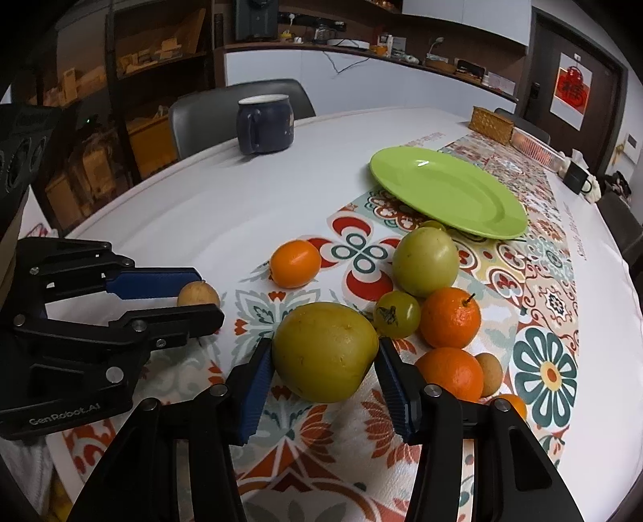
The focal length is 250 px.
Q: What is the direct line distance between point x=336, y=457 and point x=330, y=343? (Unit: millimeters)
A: 68 mm
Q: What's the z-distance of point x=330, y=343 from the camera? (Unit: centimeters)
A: 9.1 cm
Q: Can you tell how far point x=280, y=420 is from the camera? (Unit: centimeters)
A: 11.4 cm
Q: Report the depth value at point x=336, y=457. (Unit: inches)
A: 4.0 in
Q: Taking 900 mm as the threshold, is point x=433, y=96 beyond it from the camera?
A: yes
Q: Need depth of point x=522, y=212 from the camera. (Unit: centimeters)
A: 23.8 cm
